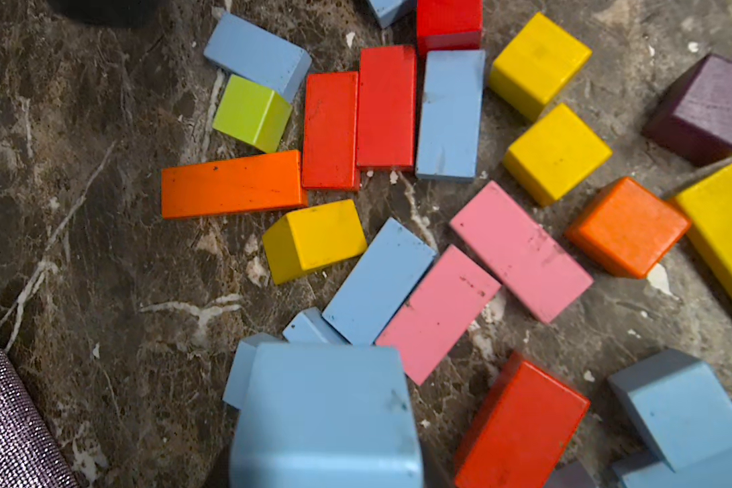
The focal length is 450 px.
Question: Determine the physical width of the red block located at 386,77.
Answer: It measures about 3.0 cm.

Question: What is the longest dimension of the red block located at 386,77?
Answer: About 6.0 cm, I think.

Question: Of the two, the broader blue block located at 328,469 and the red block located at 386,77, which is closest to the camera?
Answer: The broader blue block is nearer.

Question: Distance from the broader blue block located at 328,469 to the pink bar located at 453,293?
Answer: It's about 15.5 cm.

